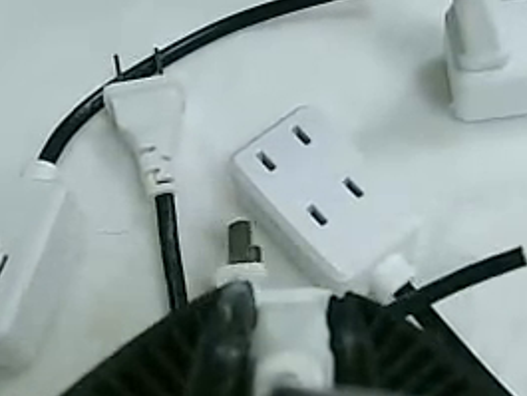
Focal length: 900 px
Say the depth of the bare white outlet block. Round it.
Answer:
23 cm
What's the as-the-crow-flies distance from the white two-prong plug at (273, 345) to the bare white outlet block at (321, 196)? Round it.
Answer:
11 cm
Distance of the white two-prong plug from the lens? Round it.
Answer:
12 cm
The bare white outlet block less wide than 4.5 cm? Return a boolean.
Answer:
true
